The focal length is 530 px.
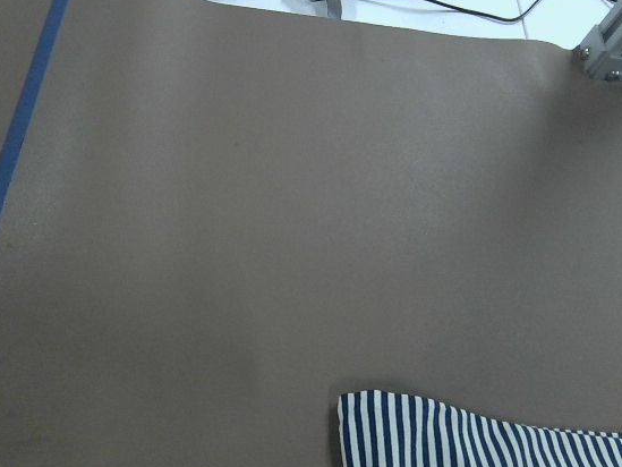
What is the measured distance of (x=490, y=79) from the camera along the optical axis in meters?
0.371

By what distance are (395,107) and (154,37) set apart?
6.43 inches

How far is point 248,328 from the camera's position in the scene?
0.268m

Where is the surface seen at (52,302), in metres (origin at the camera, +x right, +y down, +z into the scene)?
(-0.126, 0.033, 0.259)

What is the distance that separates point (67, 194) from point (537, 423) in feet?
0.900

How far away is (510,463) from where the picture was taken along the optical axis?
0.256 meters

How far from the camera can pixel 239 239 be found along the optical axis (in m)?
0.288

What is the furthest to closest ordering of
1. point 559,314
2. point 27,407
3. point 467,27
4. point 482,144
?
point 467,27 > point 482,144 > point 559,314 > point 27,407

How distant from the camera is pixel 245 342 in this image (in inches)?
10.40

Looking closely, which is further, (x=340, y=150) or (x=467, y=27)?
(x=467, y=27)

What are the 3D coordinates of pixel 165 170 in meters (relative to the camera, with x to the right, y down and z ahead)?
(-0.082, -0.036, 0.300)

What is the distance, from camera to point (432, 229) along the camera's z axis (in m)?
0.310

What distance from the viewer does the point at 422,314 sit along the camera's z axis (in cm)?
28.5

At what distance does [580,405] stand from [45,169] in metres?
0.313

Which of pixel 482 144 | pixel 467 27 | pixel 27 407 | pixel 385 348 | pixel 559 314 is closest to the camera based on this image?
pixel 27 407

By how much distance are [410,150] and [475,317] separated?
4.41 inches

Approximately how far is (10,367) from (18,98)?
15.7 centimetres

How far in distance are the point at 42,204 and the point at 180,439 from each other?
14.2 centimetres

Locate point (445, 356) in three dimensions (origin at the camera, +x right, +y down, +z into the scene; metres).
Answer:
(0.071, 0.065, 0.277)

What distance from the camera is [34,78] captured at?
31.4 centimetres

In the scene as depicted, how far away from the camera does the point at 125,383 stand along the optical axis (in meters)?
0.247

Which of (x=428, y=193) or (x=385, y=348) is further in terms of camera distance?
(x=428, y=193)

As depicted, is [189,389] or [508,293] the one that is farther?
[508,293]
